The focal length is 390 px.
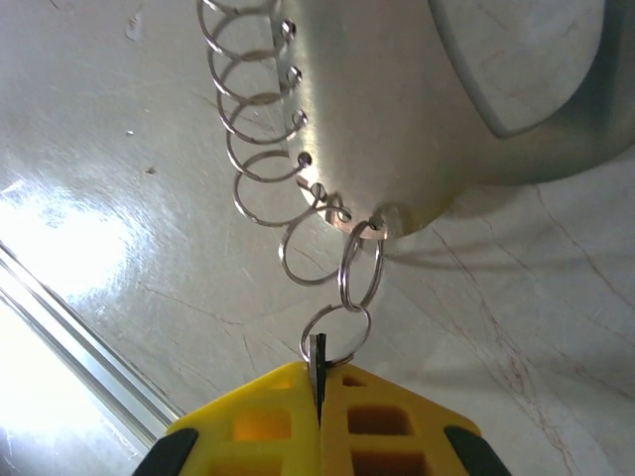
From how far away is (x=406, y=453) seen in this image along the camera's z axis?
59 millimetres

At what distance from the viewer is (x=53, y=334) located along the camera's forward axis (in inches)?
9.78

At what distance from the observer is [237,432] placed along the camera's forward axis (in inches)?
2.75

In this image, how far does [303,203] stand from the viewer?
0.112m

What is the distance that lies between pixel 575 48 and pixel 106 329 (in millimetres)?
224

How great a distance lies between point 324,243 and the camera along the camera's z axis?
113 mm

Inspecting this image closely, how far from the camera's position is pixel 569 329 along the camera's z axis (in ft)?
0.290

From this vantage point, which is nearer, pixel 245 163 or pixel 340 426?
pixel 340 426

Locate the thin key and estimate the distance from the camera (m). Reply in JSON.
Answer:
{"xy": [317, 362], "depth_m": 0.085}

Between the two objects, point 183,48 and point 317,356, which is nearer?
point 317,356

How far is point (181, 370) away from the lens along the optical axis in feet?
0.600

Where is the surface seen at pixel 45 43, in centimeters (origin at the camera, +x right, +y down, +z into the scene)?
(-9.8, -7.2, 14.2)

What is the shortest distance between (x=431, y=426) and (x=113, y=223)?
150 millimetres

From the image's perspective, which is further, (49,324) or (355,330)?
(49,324)

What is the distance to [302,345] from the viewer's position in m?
0.132

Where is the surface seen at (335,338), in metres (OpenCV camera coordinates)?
(0.007, 0.032, 0.126)

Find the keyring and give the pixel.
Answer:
(343, 272)

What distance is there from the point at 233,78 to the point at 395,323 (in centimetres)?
8.2
